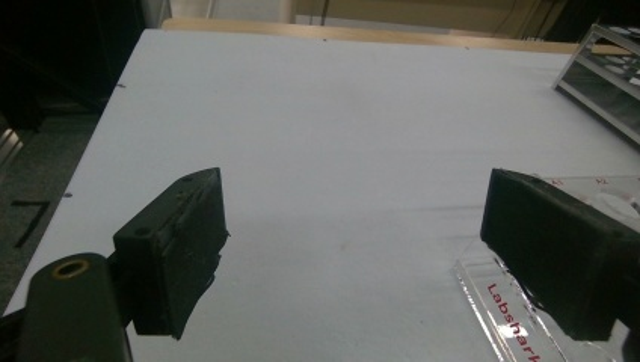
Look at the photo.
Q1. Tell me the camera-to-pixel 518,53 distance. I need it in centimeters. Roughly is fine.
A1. 46 cm

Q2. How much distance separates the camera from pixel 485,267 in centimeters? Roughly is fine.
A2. 18 cm

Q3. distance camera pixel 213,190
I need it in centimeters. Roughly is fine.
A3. 9 cm

